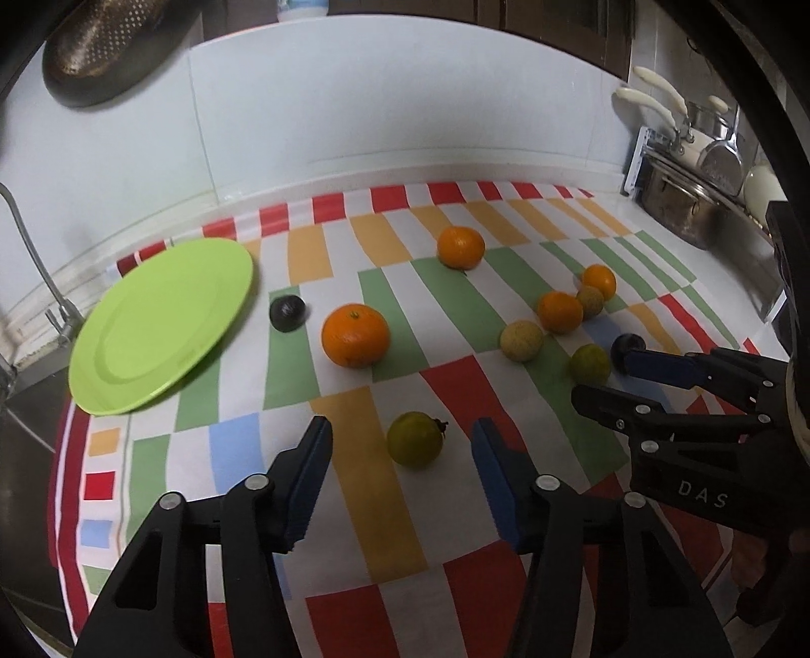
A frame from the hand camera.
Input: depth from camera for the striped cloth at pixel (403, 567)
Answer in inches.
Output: It's about 4.7 inches away.
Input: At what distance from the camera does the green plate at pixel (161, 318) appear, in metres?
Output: The camera is 0.223 metres from the green plate at pixel (161, 318).
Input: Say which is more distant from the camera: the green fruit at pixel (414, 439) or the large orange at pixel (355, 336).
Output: The large orange, by depth.
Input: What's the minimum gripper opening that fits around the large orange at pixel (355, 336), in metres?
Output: Looks like 0.041 metres.
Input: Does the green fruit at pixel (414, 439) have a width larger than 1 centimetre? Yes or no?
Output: yes
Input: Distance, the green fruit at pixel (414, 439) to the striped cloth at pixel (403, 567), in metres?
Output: Estimated: 0.064 metres.
